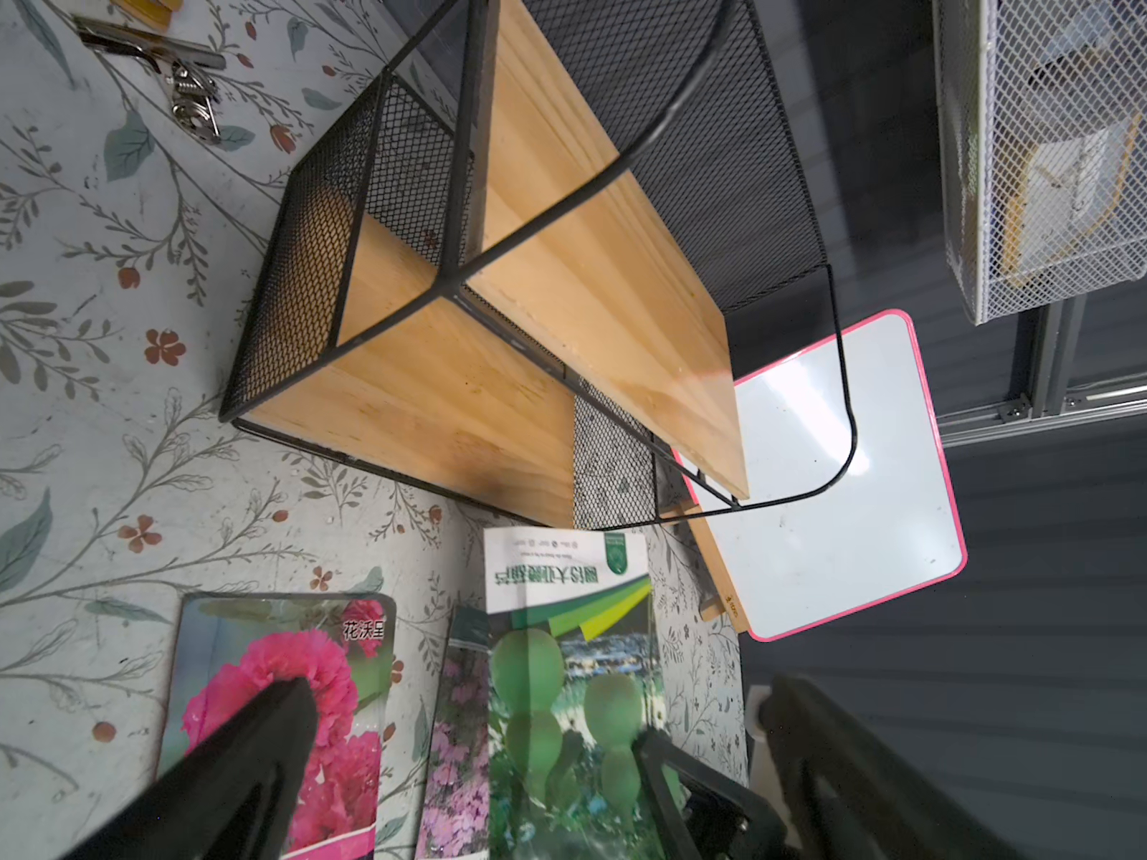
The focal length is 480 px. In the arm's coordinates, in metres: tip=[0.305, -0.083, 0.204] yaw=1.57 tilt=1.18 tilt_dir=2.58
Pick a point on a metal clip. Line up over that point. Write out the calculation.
Metal clip: pixel (178, 61)
Going straight down, the gripper lands at: (174, 681)
Offset right in the image ≈ -0.077 m
Offset up in the image ≈ 0.271 m
Image right, in the arm's axes = (cos(yaw), sin(yaw)) = (cos(1.57), sin(1.57)) = (0.001, 1.000)
Image up, in the arm's axes = (-sin(yaw), cos(yaw)) = (-1.000, 0.001)
Move = offset right × image right + offset up × image up = -0.077 × (0.001, 1.000) + 0.271 × (-1.000, 0.001) = (-0.271, -0.077) m
Goal = tip + move = (0.305, -0.083) + (-0.271, -0.077) = (0.034, -0.160) m
Distance to move = √((-0.271)² + (-0.077)²) = 0.282 m
Lined up to begin with (within 0.02 m)? 0.282 ≥ 0.02, so no
